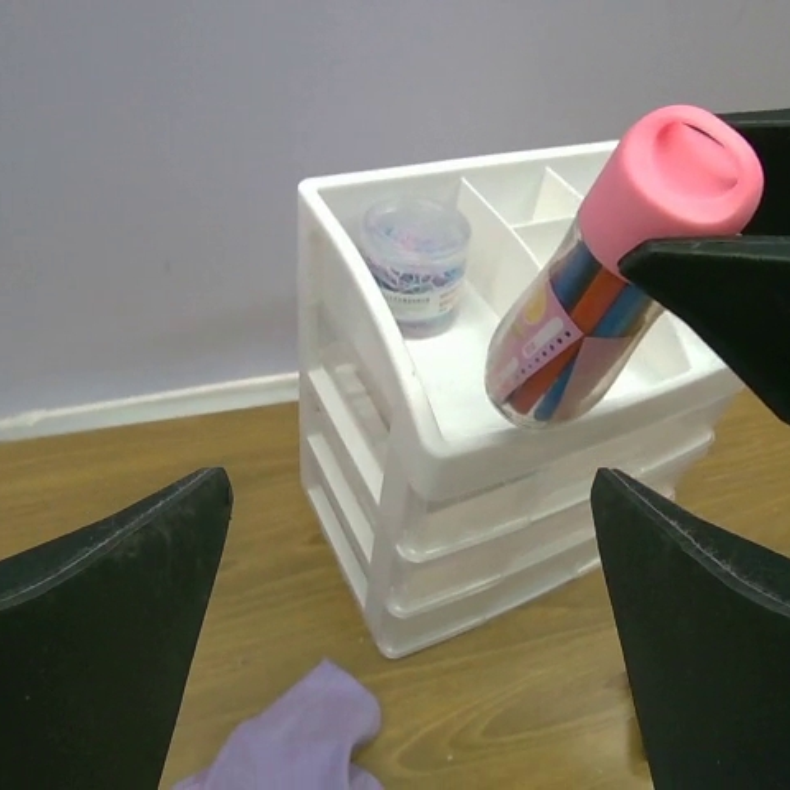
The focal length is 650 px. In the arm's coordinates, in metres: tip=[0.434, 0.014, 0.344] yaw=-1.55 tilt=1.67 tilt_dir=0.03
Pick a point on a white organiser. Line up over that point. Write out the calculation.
White organiser: at (453, 511)
Where the gripper would land: below the picture
Offset right in the picture ~ 0.033 m
Offset up in the picture ~ 0.101 m
Picture right, in the arm's axes = (cos(yaw), sin(yaw)) = (cos(-1.55), sin(-1.55)) = (0.021, -1.000)
Picture up, in the arm's axes = (-sin(yaw), cos(yaw)) = (1.000, 0.021)
Move = offset right * picture right + offset up * picture up = 0.033 * (0.021, -1.000) + 0.101 * (1.000, 0.021) = (0.102, -0.031) m
Target = tip + move = (0.434, 0.014) + (0.102, -0.031) = (0.536, -0.017) m
Distance to move = sqrt(0.102**2 + (-0.031)**2) = 0.107 m
Already lined up (within 0.02 m)? 0.107 >= 0.02, so no
